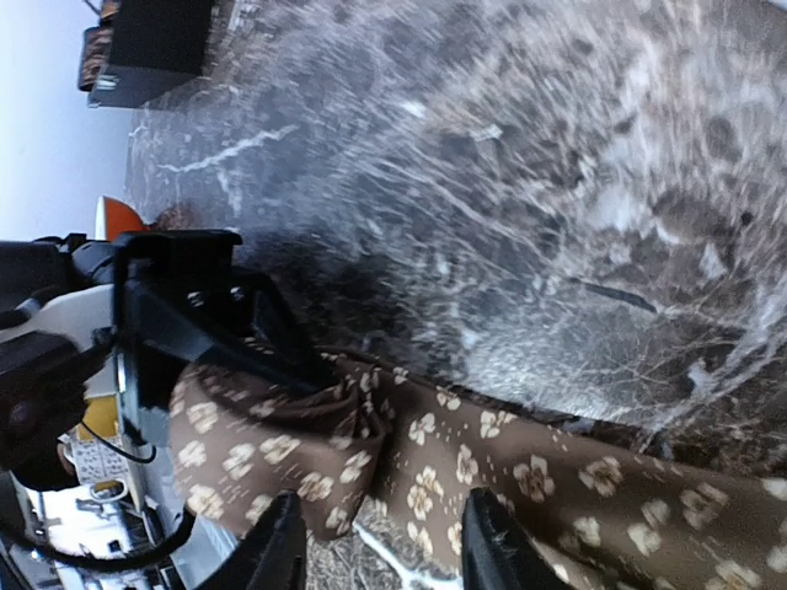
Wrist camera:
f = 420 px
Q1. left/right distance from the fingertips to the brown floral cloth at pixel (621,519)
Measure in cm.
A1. 5.2 centimetres to the right

